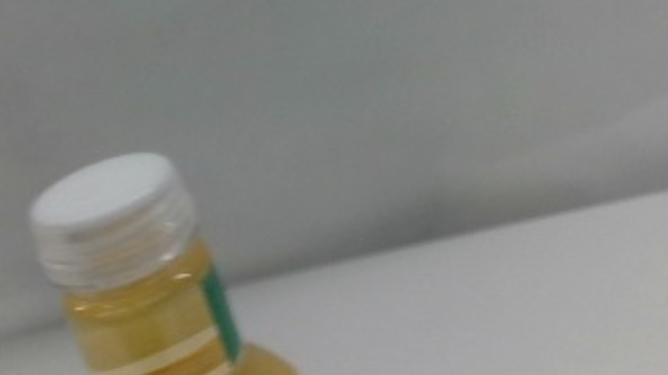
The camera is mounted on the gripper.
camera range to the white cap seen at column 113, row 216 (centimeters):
23.8
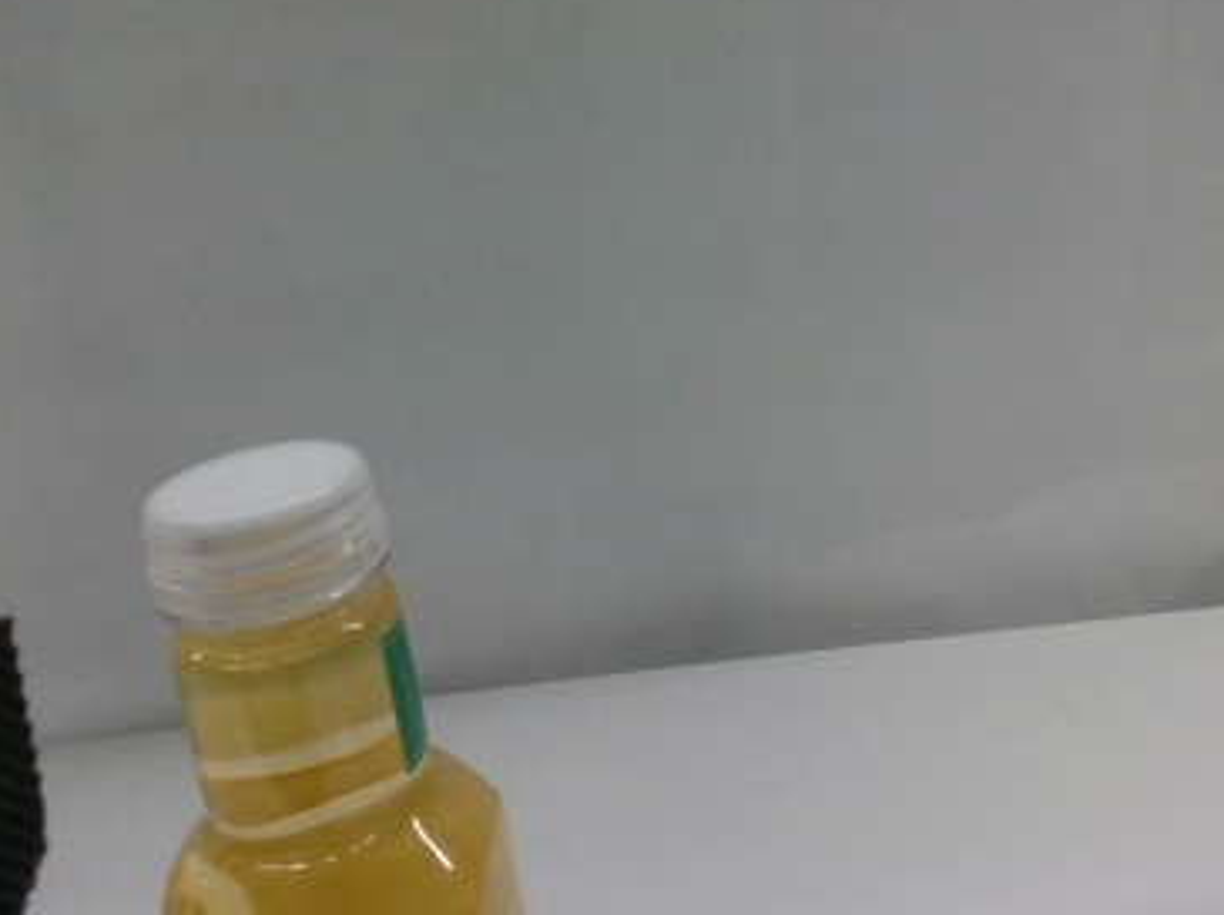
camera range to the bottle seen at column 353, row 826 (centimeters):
24.8
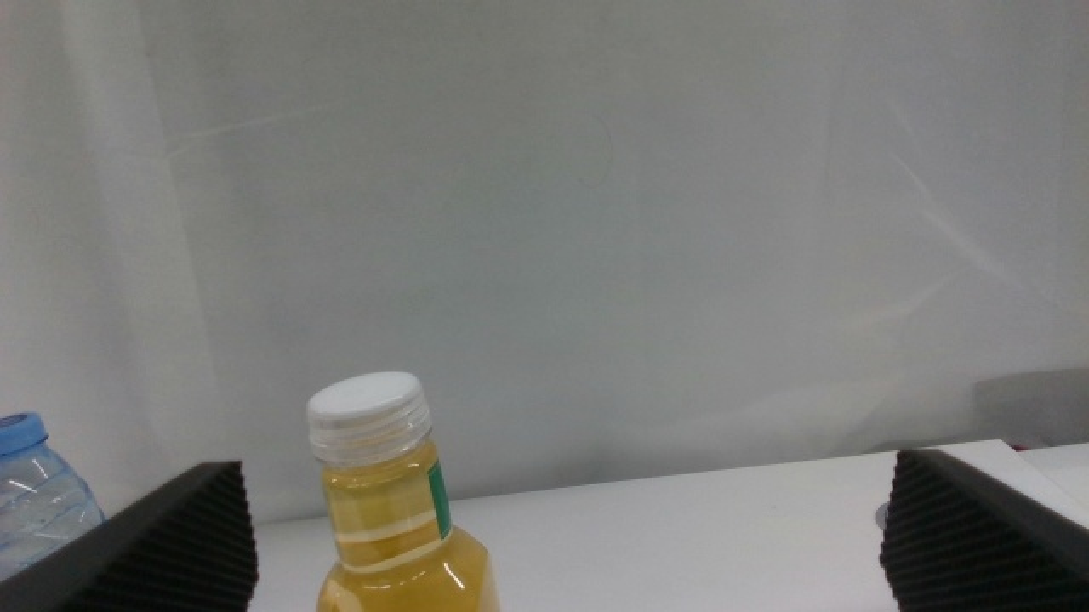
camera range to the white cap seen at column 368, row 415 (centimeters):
23.9
